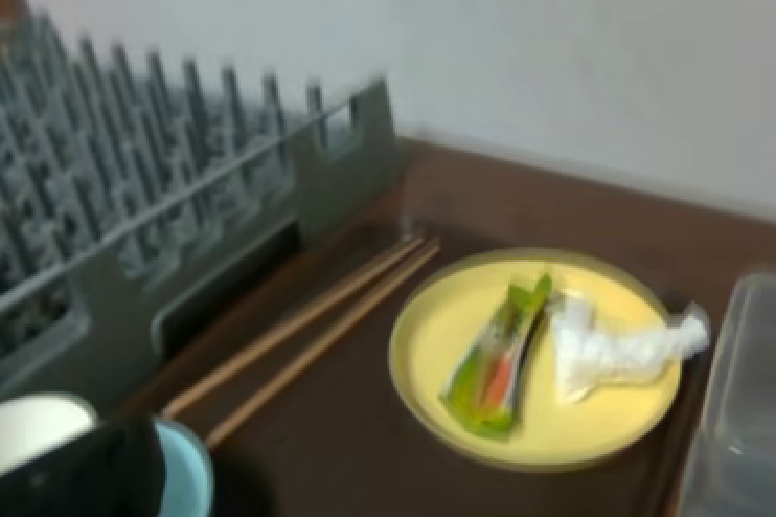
The gap between the jaw tips and the chopstick at (226, 428) is about 35 cm.
Along the gripper's pointing direction, the white bowl at (26, 425) lies ahead of the fingertips by 17 cm.
Lining my fingers up with the brown tray at (333, 469) takes a sideways move of 9 cm left.
The TCP must translate sideways to align with the white bowl at (26, 425), by 21 cm left.
